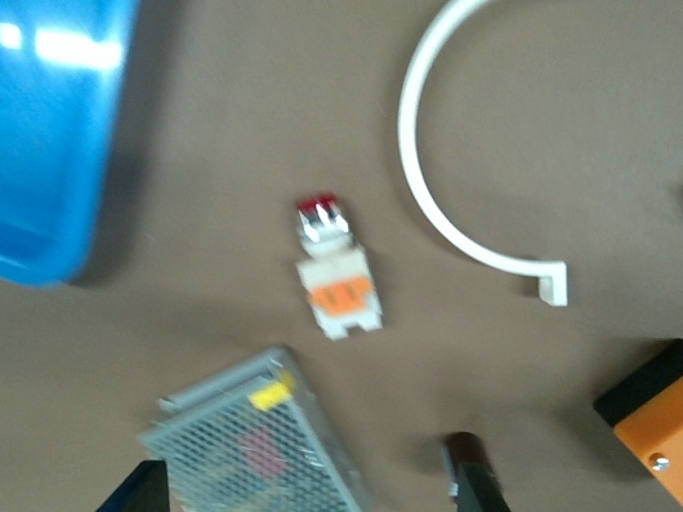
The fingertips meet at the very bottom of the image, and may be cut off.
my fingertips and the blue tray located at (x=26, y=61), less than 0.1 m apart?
No
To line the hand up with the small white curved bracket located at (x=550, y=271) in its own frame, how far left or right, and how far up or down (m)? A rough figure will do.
Right 0.12 m; up 0.07 m
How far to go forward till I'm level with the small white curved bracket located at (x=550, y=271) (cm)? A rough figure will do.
12 cm
